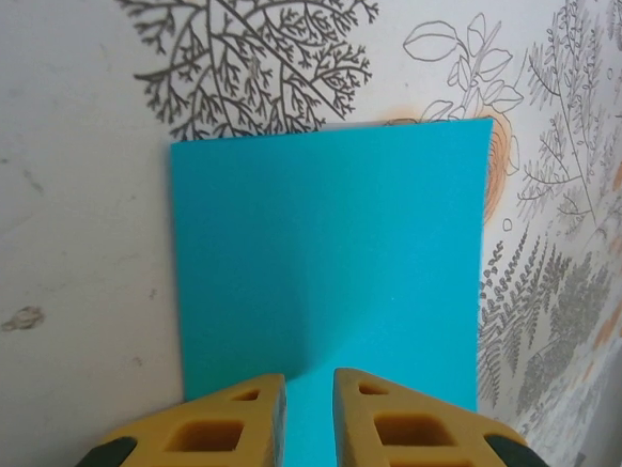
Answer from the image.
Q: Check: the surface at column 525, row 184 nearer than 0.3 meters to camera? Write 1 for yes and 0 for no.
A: 1
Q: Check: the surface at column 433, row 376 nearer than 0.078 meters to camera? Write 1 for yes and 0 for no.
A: 0
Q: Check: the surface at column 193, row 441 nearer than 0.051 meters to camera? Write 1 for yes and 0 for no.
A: 0
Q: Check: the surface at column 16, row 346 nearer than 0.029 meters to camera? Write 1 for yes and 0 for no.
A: 0
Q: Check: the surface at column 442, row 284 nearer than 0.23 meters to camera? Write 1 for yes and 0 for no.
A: 1
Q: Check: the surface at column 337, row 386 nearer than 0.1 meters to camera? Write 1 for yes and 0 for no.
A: 1
